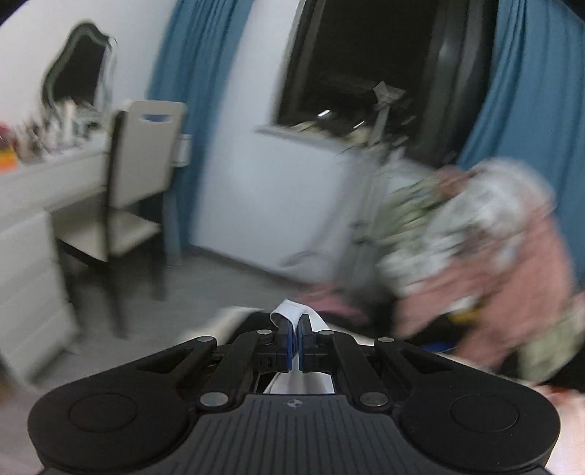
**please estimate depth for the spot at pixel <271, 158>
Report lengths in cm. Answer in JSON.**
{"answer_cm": 129.9}

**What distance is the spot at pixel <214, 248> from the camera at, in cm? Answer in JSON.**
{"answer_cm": 160.2}

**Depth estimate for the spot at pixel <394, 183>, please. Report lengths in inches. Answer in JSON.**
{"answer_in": 40.3}

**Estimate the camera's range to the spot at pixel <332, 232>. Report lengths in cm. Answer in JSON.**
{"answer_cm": 138.0}

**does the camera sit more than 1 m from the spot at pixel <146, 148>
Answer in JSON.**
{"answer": false}

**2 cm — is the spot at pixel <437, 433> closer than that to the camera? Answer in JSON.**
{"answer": false}

